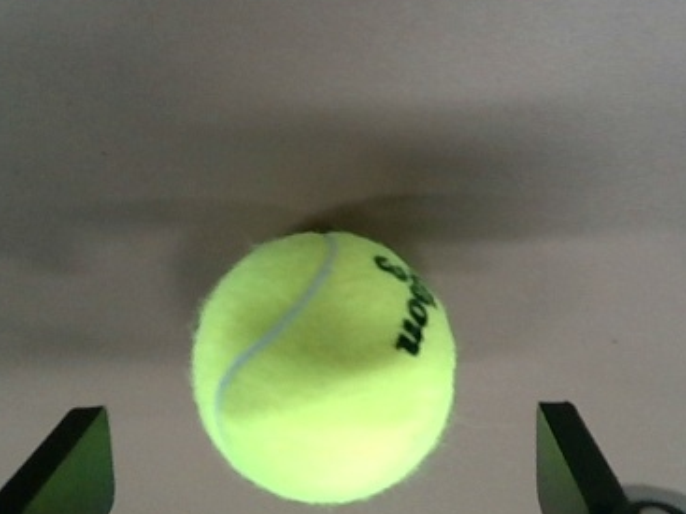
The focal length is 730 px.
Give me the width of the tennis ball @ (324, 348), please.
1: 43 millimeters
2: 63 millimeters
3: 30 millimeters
2
